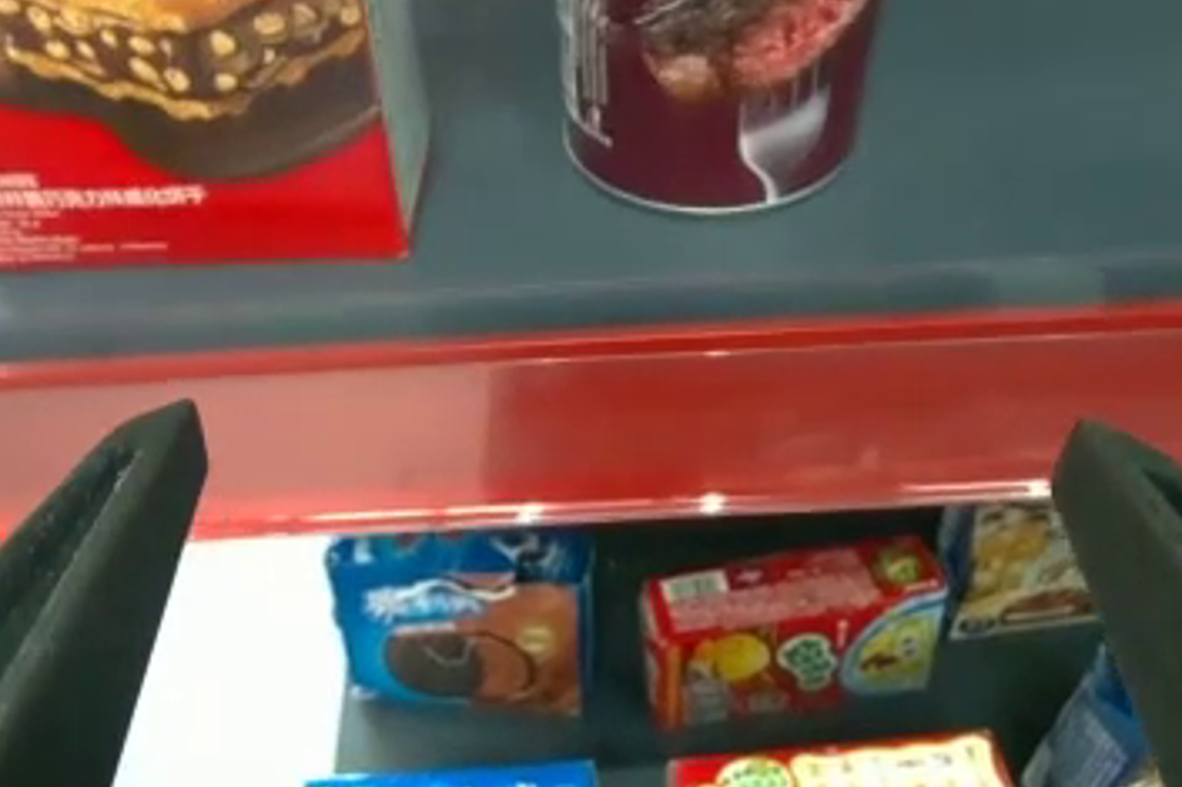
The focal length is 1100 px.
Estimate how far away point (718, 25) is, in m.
0.208
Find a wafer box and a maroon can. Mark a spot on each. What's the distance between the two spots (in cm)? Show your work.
Wafer box: at (142, 65), depth ≈ 20.3 cm
Maroon can: at (728, 51), depth ≈ 21.2 cm
Gap in the image plane ≈ 11.1 cm
Depth gap = 21.2 − 20.3 = 0.9 cm
Straight-line distance = √(gap in the image plane² + depth gap²) = √(11.1² + 0.9²) = 11.1 cm
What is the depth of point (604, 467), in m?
0.231
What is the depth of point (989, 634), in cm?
64.3
